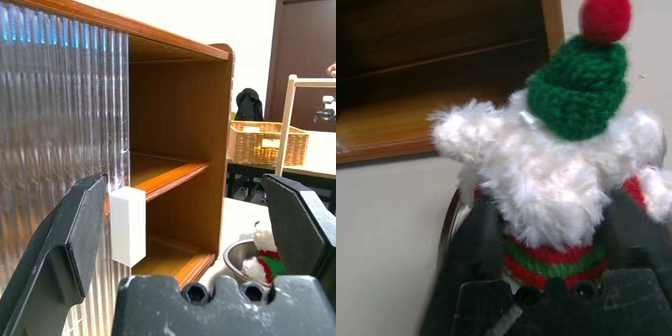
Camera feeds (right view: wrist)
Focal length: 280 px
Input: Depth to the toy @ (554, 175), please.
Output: 8.5 centimetres.
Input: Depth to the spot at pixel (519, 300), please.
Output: 6.3 centimetres.
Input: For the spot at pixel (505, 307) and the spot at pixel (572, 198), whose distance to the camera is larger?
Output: The spot at pixel (572, 198).
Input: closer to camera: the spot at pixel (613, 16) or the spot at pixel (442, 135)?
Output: The spot at pixel (613, 16).
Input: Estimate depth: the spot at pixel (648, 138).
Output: 8.8 centimetres.
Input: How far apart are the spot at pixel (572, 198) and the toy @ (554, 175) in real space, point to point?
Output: 0.9 centimetres.
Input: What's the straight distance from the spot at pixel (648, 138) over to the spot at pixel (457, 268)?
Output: 7.1 centimetres.
